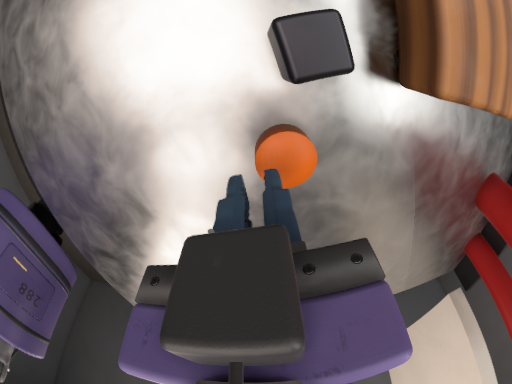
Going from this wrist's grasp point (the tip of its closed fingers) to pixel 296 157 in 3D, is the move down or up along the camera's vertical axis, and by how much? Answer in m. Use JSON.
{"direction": "up", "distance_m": 0.025}

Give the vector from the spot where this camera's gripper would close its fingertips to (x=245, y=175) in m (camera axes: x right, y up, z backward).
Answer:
(-0.011, 0.014, -0.057)

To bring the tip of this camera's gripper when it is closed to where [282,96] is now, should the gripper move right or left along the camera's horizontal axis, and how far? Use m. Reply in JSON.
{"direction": "right", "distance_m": 0.024}

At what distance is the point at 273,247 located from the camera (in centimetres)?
4.9

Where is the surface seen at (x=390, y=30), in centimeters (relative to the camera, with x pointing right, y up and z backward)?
(13.1, 15.7, -12.1)

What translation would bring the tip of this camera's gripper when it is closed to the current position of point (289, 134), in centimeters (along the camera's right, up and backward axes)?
(2.7, 4.3, -0.1)

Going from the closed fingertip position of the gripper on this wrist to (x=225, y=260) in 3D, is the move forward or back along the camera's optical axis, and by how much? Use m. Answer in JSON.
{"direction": "back", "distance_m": 0.110}

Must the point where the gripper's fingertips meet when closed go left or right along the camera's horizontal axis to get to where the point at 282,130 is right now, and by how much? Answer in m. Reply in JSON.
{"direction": "right", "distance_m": 0.022}

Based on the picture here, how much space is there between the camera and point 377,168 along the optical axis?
0.21 m

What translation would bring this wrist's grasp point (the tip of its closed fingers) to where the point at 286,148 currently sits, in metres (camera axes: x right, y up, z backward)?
(0.025, 0.032, -0.003)

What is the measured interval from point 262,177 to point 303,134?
0.05 m

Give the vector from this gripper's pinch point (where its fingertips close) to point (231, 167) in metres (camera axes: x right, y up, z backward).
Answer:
(-0.026, 0.022, -0.051)

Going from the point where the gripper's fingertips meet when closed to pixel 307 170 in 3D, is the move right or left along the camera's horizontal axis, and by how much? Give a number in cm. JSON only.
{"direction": "right", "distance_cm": 4.5}

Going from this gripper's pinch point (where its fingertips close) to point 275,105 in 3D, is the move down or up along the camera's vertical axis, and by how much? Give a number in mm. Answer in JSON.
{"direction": "up", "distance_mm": 75}

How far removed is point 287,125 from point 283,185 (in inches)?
2.18

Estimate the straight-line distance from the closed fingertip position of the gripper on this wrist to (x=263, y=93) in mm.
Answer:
85

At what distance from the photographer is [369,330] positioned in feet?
0.14

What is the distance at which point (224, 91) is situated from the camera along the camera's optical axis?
0.541ft

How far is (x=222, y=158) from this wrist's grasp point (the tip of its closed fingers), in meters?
0.06

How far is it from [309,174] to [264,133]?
0.181 ft
